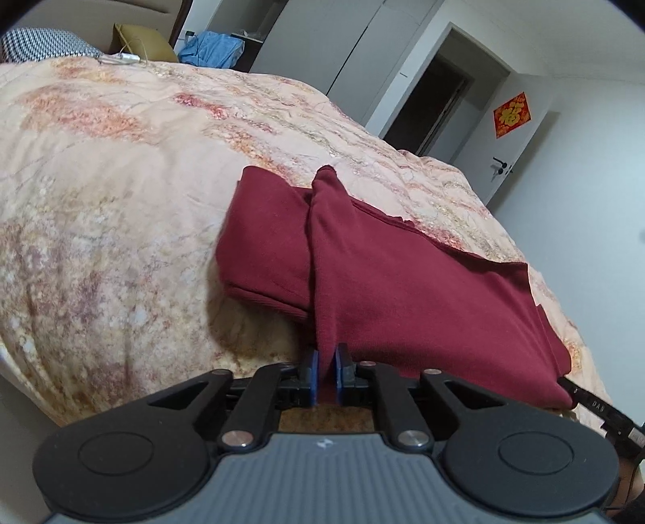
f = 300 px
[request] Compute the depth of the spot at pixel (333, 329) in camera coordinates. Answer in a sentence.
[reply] From the lens, the spot at pixel (333, 329) is about 0.16 m away.
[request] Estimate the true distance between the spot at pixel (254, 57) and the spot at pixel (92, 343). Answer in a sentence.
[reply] A straight line from the spot at pixel (254, 57) to the spot at pixel (92, 343) would be 3.26 m long.
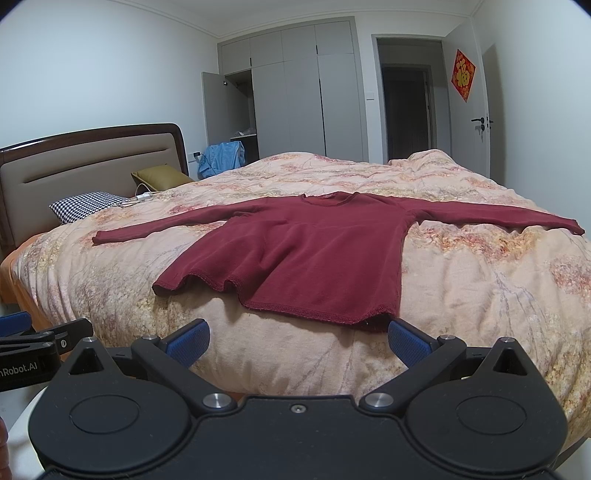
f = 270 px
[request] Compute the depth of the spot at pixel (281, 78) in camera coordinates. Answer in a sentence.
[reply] From the lens, the spot at pixel (281, 78) is about 2.82 m away.
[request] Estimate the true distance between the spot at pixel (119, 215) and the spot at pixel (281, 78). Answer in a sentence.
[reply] A straight line from the spot at pixel (119, 215) to the spot at pixel (281, 78) would be 2.81 m long.
